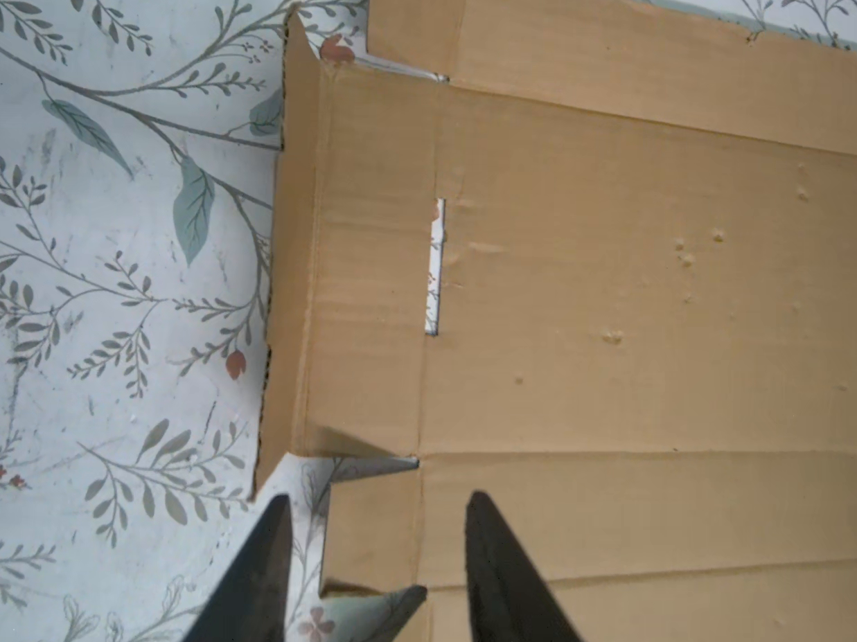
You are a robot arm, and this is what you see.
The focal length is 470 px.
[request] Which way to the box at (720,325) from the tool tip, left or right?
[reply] right
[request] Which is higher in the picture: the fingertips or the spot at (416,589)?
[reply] the fingertips
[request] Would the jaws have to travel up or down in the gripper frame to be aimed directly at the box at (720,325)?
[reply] down
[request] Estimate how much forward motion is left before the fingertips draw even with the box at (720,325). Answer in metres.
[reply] 0.138
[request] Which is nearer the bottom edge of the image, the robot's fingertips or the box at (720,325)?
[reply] the robot's fingertips
